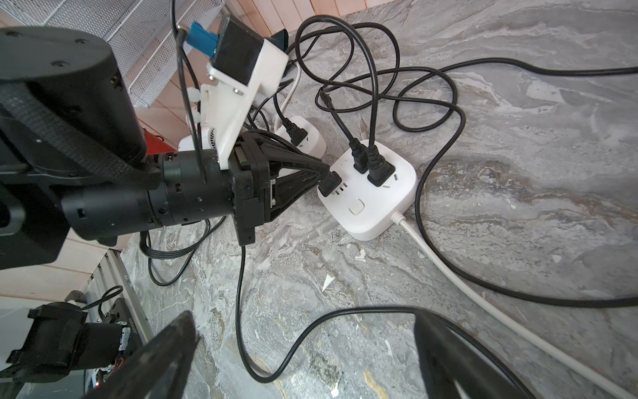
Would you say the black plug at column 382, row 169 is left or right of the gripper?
For the black plug at column 382, row 169, it's right.

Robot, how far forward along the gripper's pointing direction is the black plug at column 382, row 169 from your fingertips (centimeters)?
Looks like 16.0 centimeters.

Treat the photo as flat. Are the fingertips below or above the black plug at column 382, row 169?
The fingertips appear below the black plug at column 382, row 169 in the photo.

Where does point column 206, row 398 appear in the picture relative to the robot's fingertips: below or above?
In the picture, point column 206, row 398 is below the robot's fingertips.

